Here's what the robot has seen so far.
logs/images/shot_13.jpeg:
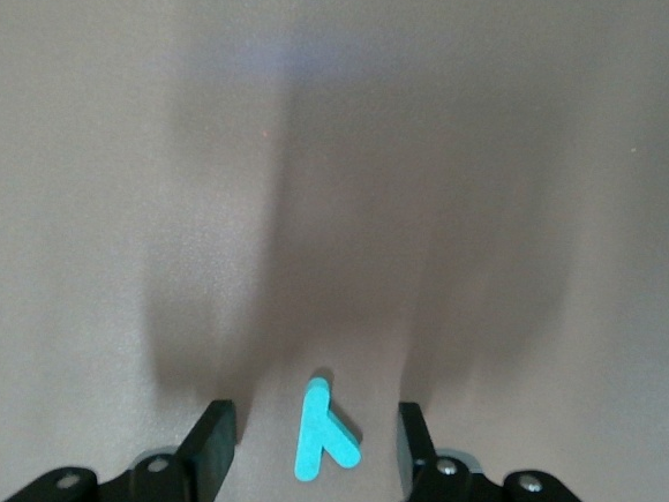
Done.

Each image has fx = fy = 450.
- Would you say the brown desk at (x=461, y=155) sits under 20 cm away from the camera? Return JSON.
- {"result": true}
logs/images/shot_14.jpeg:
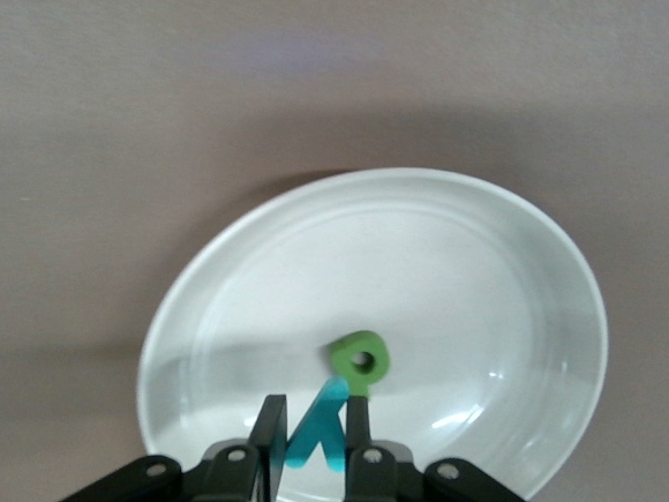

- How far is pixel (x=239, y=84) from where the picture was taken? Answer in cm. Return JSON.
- {"result_cm": 16.3}
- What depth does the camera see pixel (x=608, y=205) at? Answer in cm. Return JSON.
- {"result_cm": 19.6}
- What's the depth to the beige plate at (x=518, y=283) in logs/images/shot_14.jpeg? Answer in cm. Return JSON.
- {"result_cm": 19.2}
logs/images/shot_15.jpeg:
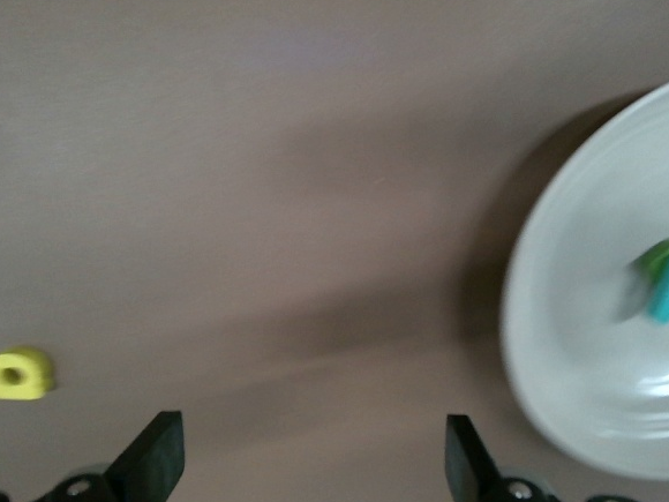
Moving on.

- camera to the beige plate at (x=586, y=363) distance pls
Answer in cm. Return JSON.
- {"result_cm": 22.0}
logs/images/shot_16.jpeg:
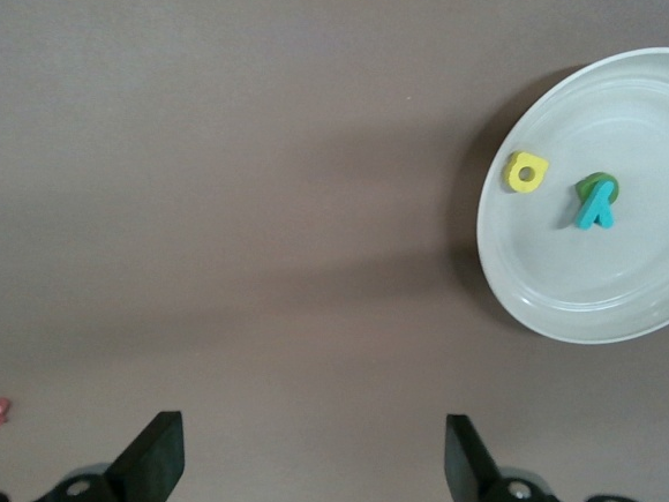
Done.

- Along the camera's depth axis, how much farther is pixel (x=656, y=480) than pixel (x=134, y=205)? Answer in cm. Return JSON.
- {"result_cm": 9.3}
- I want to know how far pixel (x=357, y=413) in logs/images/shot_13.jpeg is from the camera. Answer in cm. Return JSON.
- {"result_cm": 16.0}
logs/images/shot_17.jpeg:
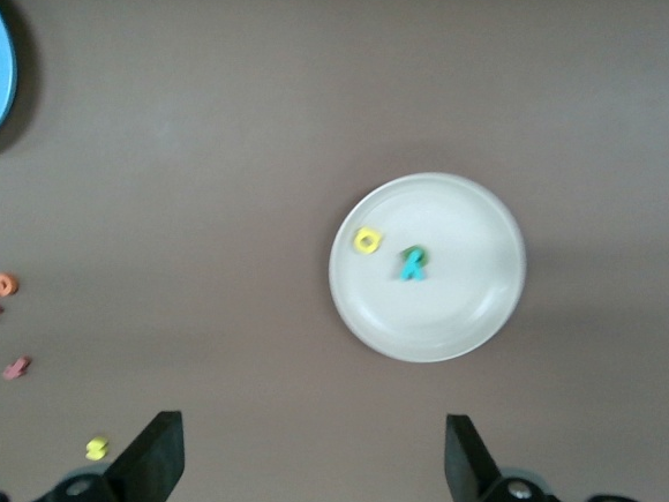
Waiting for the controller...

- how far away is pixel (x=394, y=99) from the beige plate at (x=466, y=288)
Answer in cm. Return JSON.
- {"result_cm": 21.2}
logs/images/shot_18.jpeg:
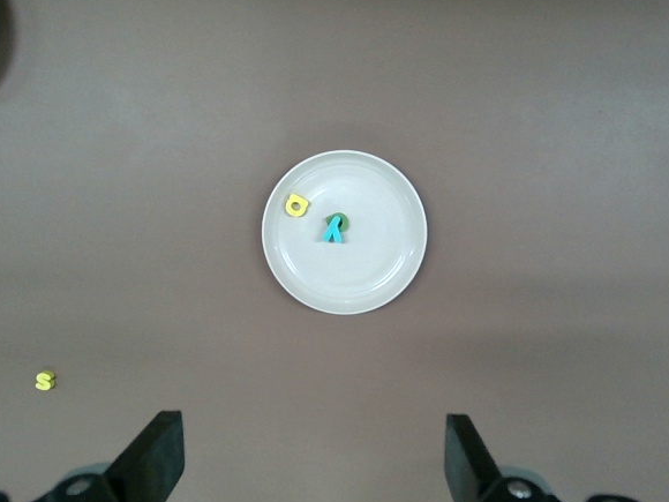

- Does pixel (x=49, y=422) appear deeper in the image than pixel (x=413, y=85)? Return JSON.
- {"result": true}
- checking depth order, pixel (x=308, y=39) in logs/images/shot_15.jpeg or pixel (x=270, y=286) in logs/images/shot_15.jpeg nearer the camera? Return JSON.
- {"result": "pixel (x=308, y=39) in logs/images/shot_15.jpeg"}
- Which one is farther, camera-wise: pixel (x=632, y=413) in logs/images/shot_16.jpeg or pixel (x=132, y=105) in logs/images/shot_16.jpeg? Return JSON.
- {"result": "pixel (x=632, y=413) in logs/images/shot_16.jpeg"}
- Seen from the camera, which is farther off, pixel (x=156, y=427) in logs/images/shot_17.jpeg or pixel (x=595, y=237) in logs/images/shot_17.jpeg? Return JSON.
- {"result": "pixel (x=595, y=237) in logs/images/shot_17.jpeg"}
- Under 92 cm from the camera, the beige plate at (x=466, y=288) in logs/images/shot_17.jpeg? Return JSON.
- {"result": true}
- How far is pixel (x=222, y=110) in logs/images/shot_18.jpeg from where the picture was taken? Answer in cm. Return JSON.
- {"result_cm": 54.4}
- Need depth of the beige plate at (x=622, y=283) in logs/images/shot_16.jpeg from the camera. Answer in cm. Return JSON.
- {"result_cm": 32.6}
